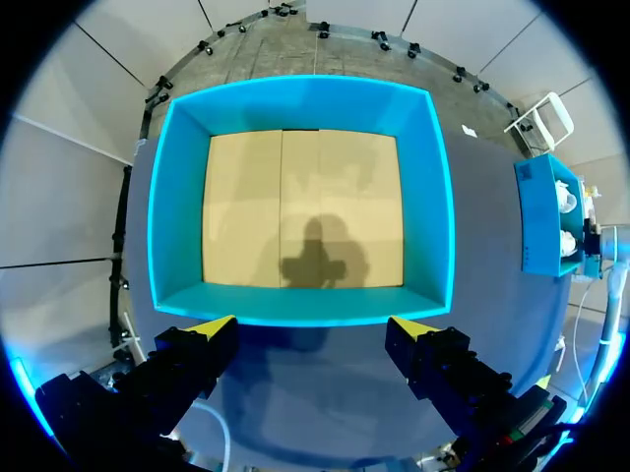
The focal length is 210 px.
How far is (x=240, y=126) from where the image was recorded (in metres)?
0.31

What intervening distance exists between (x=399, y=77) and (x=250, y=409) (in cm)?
196.1

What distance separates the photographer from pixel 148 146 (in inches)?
13.31

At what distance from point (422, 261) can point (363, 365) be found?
0.23 meters

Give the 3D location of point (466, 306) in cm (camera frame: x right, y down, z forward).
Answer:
(33.0, 14.2, 34.5)

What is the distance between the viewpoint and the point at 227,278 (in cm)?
33.8

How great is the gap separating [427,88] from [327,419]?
1978mm

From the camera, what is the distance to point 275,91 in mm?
230

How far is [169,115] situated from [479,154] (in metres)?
0.62

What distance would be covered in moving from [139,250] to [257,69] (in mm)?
1462

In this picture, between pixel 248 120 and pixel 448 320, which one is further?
pixel 448 320

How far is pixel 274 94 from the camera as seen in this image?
9.31 inches

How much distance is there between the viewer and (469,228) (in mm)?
345

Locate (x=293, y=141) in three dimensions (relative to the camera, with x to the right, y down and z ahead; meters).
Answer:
(-0.035, -0.176, 0.338)

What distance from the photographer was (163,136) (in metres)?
0.20

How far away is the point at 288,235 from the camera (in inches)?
13.35

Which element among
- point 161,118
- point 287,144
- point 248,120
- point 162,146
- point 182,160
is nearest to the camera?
point 162,146

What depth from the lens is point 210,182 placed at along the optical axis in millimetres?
337

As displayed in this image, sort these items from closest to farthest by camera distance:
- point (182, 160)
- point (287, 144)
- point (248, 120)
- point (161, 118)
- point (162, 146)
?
point (162, 146) < point (182, 160) < point (248, 120) < point (287, 144) < point (161, 118)

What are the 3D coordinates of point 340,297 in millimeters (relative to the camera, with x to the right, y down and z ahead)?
(38, 81, 289)

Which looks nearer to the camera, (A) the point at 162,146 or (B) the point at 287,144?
(A) the point at 162,146

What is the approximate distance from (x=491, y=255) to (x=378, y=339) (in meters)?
0.32

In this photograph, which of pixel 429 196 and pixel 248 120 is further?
pixel 248 120
